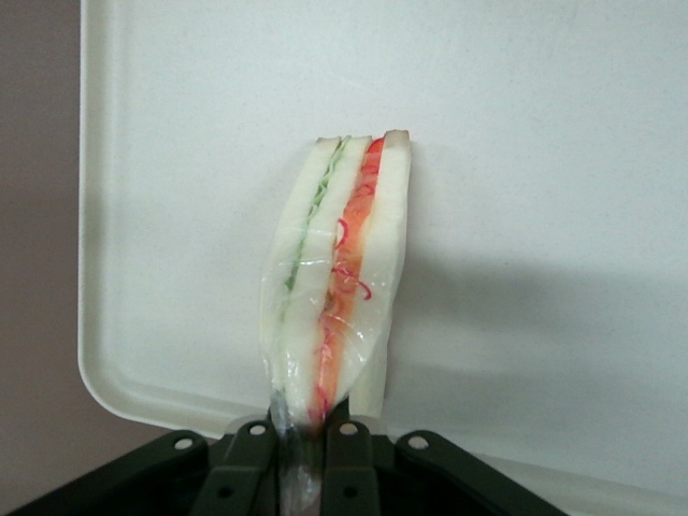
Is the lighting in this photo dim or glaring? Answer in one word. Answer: Dim
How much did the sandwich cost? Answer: Can't tell from the photo
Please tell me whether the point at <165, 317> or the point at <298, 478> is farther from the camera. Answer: It would be the point at <165, 317>.
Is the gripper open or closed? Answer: Closed, or nearly so
